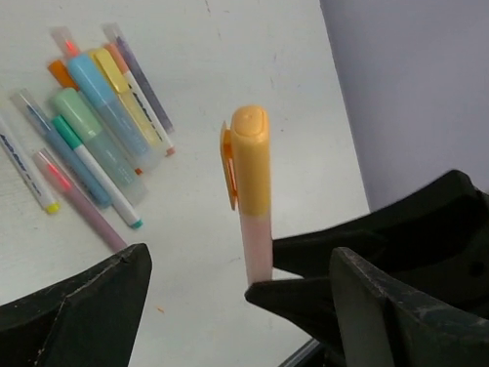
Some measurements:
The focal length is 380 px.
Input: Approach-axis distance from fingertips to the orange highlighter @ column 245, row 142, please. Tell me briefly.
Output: 2.1 centimetres or so.
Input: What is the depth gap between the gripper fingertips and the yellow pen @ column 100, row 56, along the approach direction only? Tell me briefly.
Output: Approximately 25.3 centimetres.
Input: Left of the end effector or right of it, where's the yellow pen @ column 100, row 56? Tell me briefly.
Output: My answer: left.
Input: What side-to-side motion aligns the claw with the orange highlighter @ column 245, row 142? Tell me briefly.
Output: Around 0.3 centimetres to the right.
